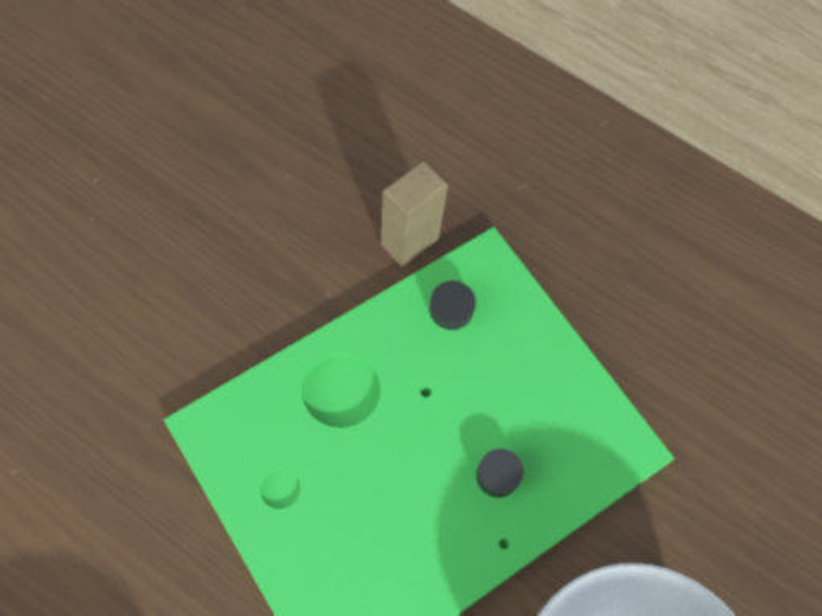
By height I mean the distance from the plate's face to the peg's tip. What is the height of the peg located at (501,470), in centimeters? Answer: 1.3 centimetres
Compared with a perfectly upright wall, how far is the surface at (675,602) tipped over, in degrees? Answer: 23 deg
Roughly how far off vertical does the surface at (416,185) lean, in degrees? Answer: 90 deg
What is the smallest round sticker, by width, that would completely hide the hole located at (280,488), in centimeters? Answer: 2.0 centimetres
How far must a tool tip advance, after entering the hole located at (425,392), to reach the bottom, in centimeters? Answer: 0.7 centimetres
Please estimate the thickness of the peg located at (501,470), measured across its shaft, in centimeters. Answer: 2.2 centimetres
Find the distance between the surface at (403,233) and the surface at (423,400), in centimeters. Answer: 8.6 centimetres
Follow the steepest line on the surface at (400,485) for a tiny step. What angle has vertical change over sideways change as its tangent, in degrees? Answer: 0 deg
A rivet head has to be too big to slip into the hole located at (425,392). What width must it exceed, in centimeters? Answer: 0.6 centimetres
